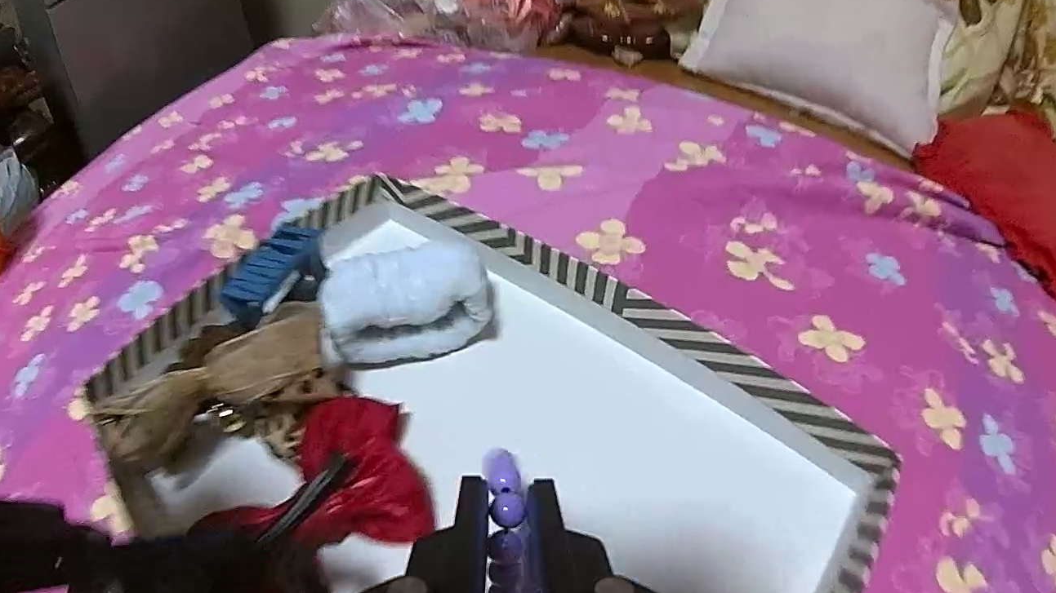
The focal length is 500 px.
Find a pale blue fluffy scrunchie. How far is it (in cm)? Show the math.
Pixel: (419, 301)
Endpoints: (394, 251), (417, 359)
Span in the image = sqrt((417 - 394)^2 + (359 - 251)^2) = 110 px
True span: about 5.5 cm
Distance from the camera = focal length * true span / span in the image = 500 * 5.5 / 110 = 25.0 cm
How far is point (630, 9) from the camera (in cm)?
59.3
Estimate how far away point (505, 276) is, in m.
0.274
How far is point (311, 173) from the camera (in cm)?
38.8
